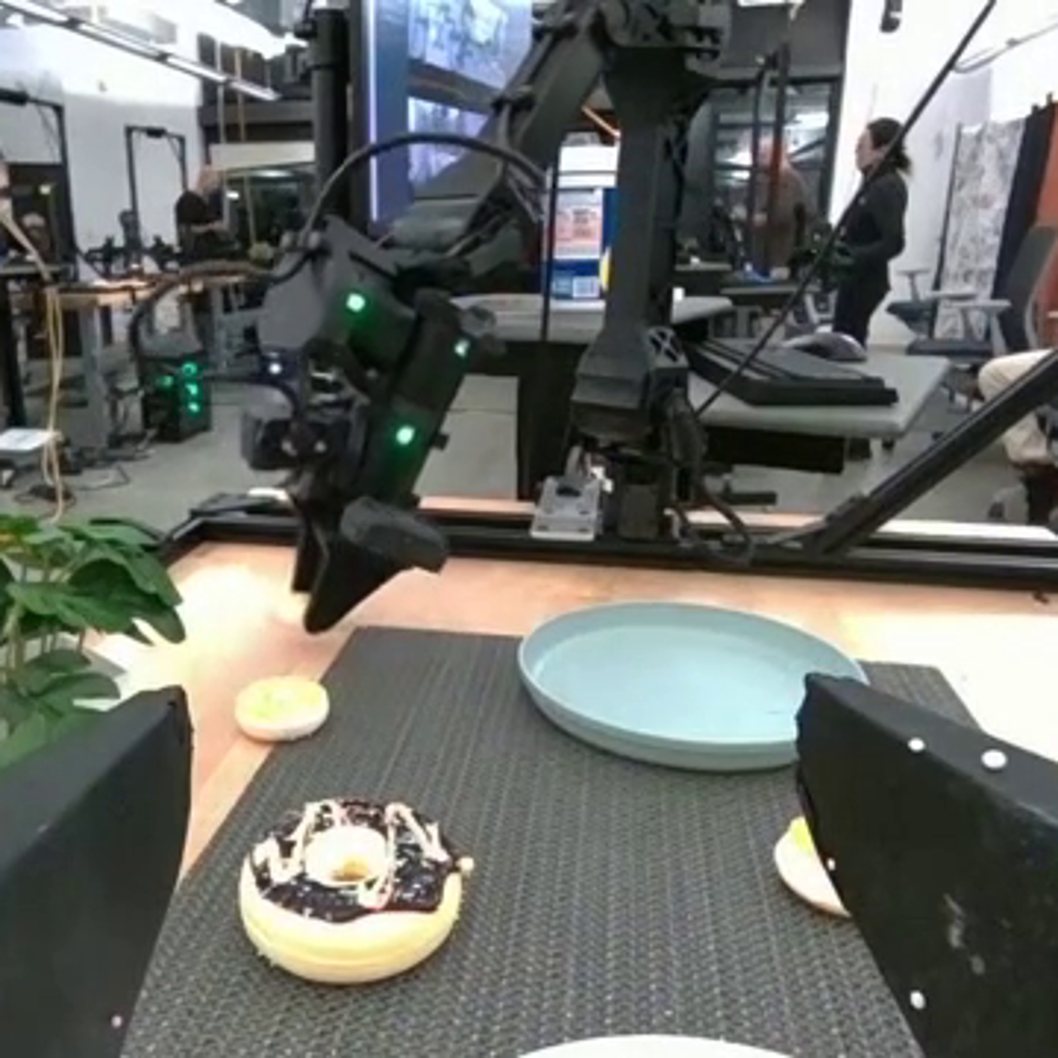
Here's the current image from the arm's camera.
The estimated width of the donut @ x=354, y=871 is 8.2 cm.
